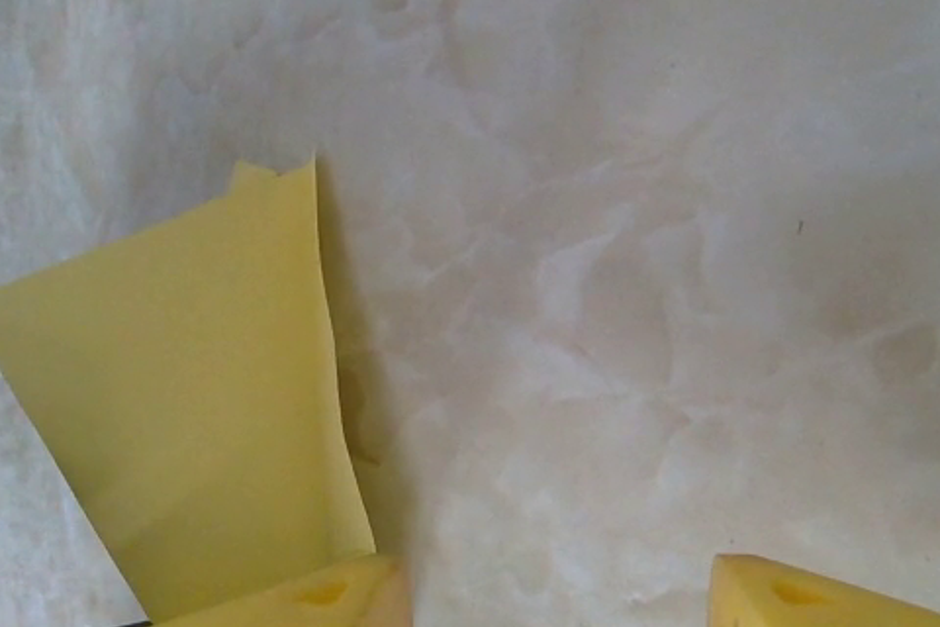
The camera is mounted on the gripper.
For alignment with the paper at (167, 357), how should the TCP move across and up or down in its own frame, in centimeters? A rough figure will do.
10 centimeters left, 3 centimeters down.
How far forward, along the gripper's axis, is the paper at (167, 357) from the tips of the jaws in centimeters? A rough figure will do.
11 centimeters.
